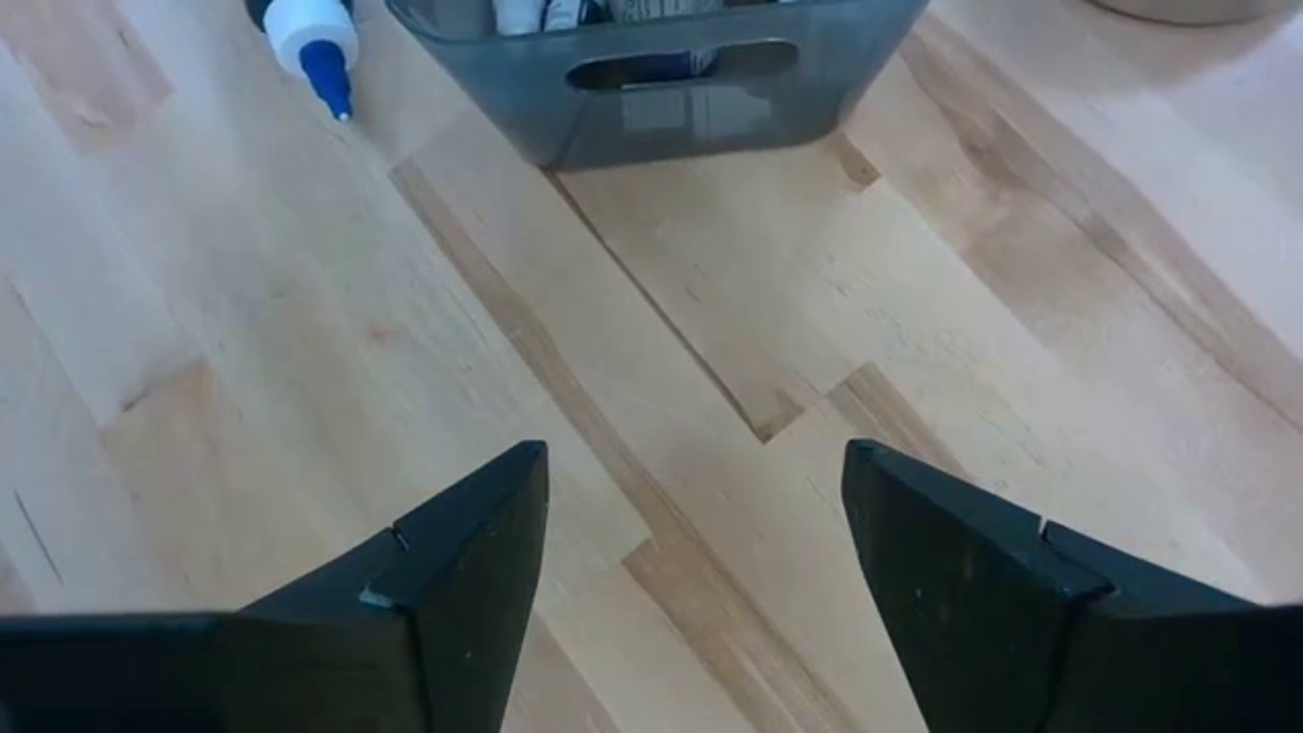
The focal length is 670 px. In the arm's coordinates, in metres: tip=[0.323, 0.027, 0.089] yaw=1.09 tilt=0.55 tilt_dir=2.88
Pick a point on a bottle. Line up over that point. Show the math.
Bottle: pixel (310, 29)
Going straight down, the gripper lands at: (727, 483)
Gap right in the image ≈ -0.131 m
Gap up in the image ≈ 0.146 m
Image right, in the arm's axes = (cos(yaw), sin(yaw)) = (cos(1.09), sin(1.09)) = (0.462, 0.887)
Image up, in the arm's axes = (-sin(yaw), cos(yaw)) = (-0.887, 0.462)
Move = gap right · image right + gap up · image up = -0.131 · (0.462, 0.887) + 0.146 · (-0.887, 0.462) = (-0.190, -0.049) m
Goal = tip + move = (0.323, 0.027) + (-0.190, -0.049) = (0.133, -0.022) m
Distance to move = √((-0.190)² + (-0.049)²) = 0.196 m
Lined up before moving (within 0.02 m)? 0.196 ≥ 0.02, so no
